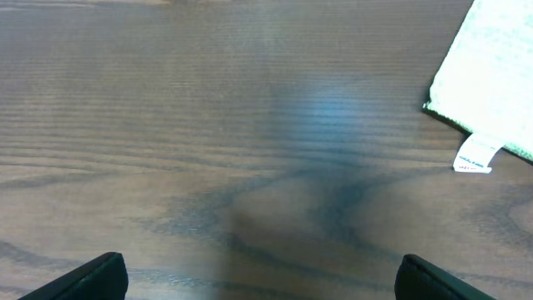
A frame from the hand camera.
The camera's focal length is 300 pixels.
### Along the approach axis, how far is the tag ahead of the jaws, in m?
0.126

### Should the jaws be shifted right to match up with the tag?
yes

